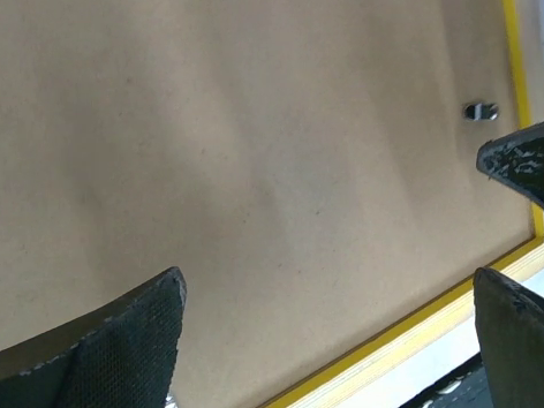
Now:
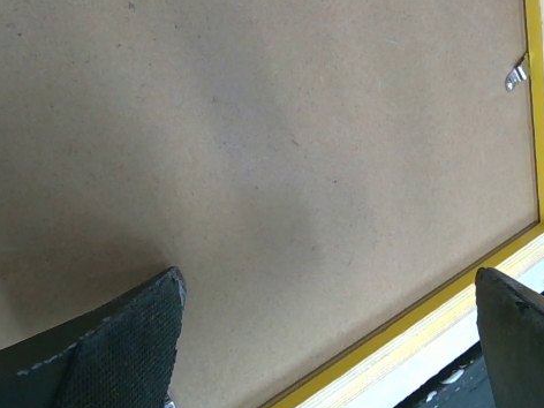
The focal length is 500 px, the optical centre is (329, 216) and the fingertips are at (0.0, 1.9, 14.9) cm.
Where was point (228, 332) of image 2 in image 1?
[223, 344]
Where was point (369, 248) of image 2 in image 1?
[353, 270]
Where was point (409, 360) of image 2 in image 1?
[398, 366]
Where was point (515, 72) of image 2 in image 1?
[497, 103]
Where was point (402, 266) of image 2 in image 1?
[388, 285]
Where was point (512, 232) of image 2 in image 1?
[503, 249]
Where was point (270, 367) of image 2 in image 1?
[263, 375]
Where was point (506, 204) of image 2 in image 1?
[495, 224]
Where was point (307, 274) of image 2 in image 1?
[294, 295]
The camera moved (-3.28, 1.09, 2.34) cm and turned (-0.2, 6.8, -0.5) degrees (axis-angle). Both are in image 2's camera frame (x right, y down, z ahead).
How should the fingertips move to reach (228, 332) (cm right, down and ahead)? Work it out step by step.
In image 1: (223, 344)
Lens distortion: small
With the camera's turn undone = (223, 344) rotated by (0.2, -6.8, 0.5) degrees = (158, 345)
Shift in x = 158 - 228 = -70 px
Pixels from centre = 158 - 329 = -171 px
Depth = (focal length * move right - pixels from centre * move ahead) / shift = (500 * (-3.28) - (-171) * 2.34) / (-70) = (-1640 - (-400.14)) / (-70) = -1239.86 / (-70) = 17.7 cm
Right of the camera = (x - centre x) * depth / focal length = (228 - 329) * 17.7 / 500 = -3.6 cm
Down from the camera = (y - centre y) * depth / focal length = (332 - 216) * 17.7 / 500 = 4.1 cm
Offset = (right, down, depth) - fingertips = (-3.6, 4.1, 17.7) - (0.0, 1.9, 14.9) = (-3.6, 2.2, 2.8) cm
Would closing now pinch that exact spot? no
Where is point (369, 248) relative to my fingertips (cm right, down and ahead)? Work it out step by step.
In image 1: (353, 270)
Lens distortion: small
With the camera's turn undone = (353, 270) rotated by (0.2, -6.8, 0.5) degrees = (293, 268)
Shift in x = 293 - 369 = -76 px
Pixels from centre = 293 - 329 = -36 px
Depth = (focal length * move right - pixels from centre * move ahead) / shift = (500 * (-3.28) - (-36) * 2.34) / (-76) = (-1640 - (-84.24)) / (-76) = -1555.76 / (-76) = 20.5 cm
Right of the camera = (x - centre x) * depth / focal length = (369 - 329) * 20.5 / 500 = 1.6 cm
Down from the camera = (y - centre y) * depth / focal length = (248 - 216) * 20.5 / 500 = 1.3 cm
Offset = (right, down, depth) - fingertips = (1.6, 1.3, 20.5) - (0.0, 1.9, 14.9) = (1.6, -0.6, 5.6) cm
Would closing now pinch that exact spot? no
